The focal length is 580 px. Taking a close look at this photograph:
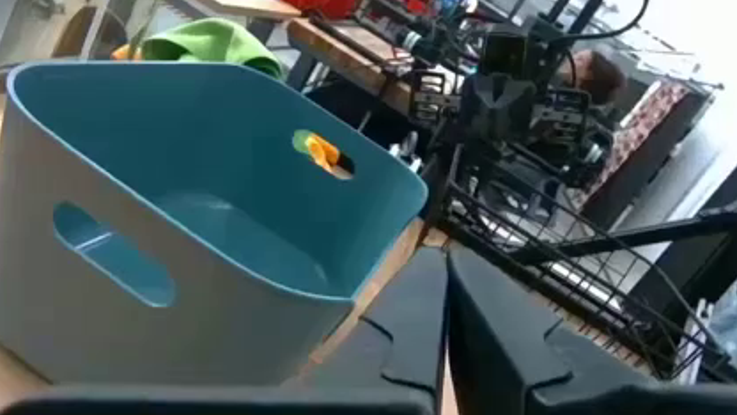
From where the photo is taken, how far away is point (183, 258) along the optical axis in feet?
0.735

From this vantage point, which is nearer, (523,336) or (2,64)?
(523,336)

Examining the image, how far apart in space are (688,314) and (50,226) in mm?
746

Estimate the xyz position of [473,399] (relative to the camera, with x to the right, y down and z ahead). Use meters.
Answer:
(0.015, 0.028, 0.084)

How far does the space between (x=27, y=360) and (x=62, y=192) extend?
99mm

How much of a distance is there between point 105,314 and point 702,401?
0.254 meters

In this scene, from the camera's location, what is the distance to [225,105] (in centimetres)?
46.2

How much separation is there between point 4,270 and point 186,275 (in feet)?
0.323

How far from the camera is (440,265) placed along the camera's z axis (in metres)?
0.095

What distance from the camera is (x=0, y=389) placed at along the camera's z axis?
268mm

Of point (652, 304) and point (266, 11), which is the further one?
point (266, 11)

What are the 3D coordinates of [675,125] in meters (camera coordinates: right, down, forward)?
(2.427, -0.648, 4.360)

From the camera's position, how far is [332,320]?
243mm

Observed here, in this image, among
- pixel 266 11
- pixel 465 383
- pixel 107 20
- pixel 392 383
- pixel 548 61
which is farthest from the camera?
pixel 266 11

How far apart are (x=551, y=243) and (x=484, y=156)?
16.3cm

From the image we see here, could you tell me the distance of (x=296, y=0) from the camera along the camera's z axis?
210.2cm

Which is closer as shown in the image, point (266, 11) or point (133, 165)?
point (133, 165)

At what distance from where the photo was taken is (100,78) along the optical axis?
0.320 meters

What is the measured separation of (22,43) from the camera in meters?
0.360

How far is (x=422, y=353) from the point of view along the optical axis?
67 millimetres

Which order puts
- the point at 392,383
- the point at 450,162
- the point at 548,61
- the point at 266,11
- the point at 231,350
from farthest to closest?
the point at 266,11, the point at 450,162, the point at 548,61, the point at 231,350, the point at 392,383

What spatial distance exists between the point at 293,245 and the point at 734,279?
0.597 m

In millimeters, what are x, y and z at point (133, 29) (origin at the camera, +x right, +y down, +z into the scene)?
(-157, -120, 386)
